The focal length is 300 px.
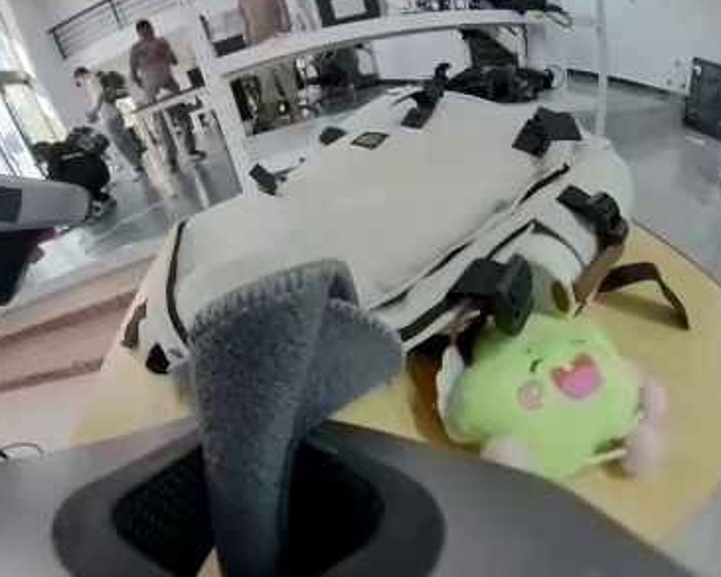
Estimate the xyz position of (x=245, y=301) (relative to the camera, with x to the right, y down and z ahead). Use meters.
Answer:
(-0.028, 0.003, 0.070)

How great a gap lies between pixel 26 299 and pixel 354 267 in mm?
2523

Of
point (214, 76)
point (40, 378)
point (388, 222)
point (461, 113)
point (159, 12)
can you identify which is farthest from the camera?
point (159, 12)

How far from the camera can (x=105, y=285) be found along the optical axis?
52.03 inches

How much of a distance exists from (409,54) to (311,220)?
525.3 cm

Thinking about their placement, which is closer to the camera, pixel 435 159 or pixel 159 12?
pixel 435 159

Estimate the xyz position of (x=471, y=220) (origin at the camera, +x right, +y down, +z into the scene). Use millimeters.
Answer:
(71, -41, 193)

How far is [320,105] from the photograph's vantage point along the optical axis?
4285mm

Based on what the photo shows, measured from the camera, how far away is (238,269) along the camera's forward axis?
0.670 feet

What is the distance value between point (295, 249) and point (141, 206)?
256.8 cm

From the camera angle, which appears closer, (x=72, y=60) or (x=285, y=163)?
(x=285, y=163)

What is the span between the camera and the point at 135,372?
22.3 centimetres

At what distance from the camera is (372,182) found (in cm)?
26.9

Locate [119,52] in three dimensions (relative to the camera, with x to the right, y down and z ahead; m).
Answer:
(-4.131, -4.548, 3.367)

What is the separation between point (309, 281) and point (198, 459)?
56 mm

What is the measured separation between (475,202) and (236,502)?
208 mm

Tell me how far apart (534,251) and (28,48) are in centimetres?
748.0

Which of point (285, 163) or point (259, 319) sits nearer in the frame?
point (259, 319)

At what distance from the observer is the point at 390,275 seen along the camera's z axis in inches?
7.28

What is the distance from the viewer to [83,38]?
295.8 centimetres

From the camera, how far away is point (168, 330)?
0.172 meters

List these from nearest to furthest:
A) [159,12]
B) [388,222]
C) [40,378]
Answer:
[388,222] → [40,378] → [159,12]

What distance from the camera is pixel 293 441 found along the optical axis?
0.249 ft
